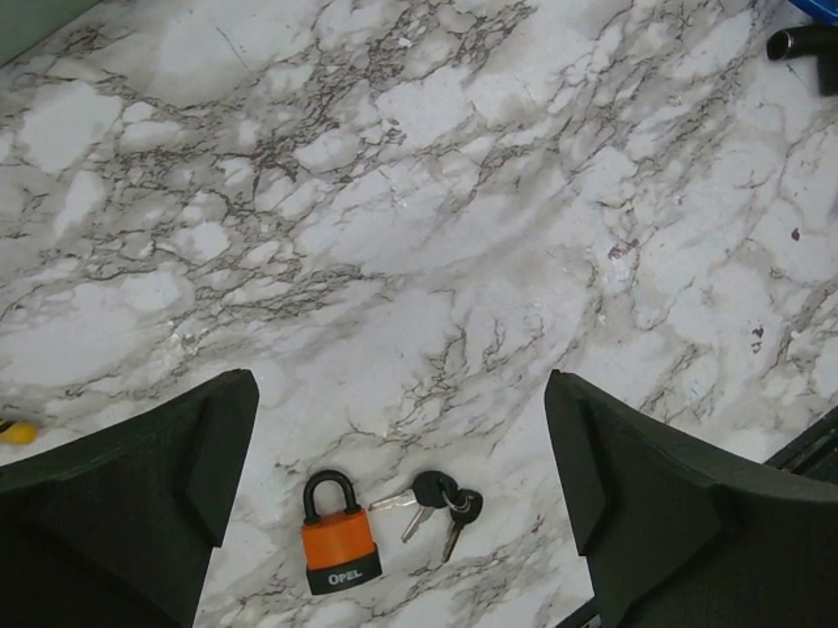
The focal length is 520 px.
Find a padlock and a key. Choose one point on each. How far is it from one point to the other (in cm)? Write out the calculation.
Padlock: at (342, 552), depth ≈ 31.6 cm
Key: at (464, 513), depth ≈ 34.5 cm
Difference across the image ≈ 7.9 cm
Depth difference = 34.5 - 31.6 = 2.9 cm
Total distance = √(difference across the image² + depth difference²) = √(7.9² + 2.9²) = 8.4 cm
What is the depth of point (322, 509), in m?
0.33
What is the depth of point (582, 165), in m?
0.35
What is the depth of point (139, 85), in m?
0.29
